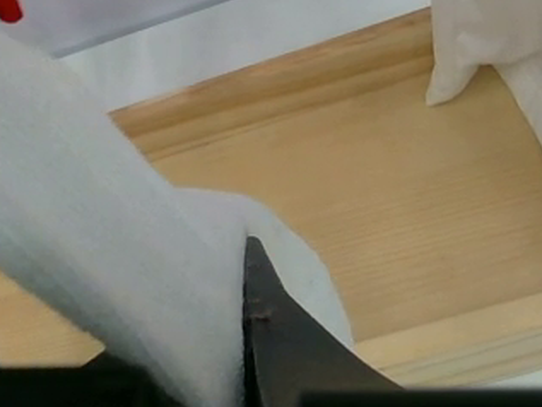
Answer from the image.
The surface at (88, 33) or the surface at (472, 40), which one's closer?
The surface at (472, 40)
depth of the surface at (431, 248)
40.0 cm
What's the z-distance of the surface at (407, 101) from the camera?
46.9 cm
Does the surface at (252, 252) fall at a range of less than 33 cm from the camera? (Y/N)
Y
